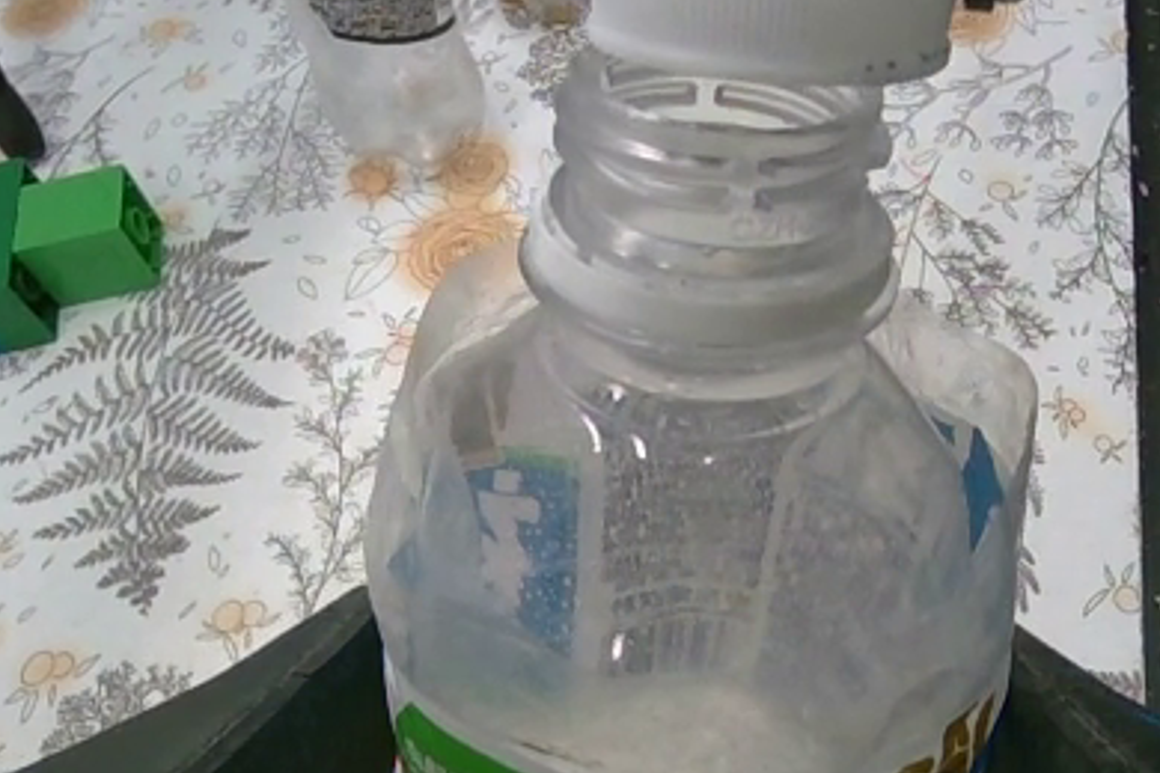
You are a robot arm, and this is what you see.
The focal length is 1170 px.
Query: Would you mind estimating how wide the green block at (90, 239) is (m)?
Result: About 0.050 metres, judging by the image.
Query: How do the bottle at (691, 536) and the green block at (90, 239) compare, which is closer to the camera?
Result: The bottle.
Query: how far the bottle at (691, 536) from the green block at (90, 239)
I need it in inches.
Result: I'd say 15.0 inches.
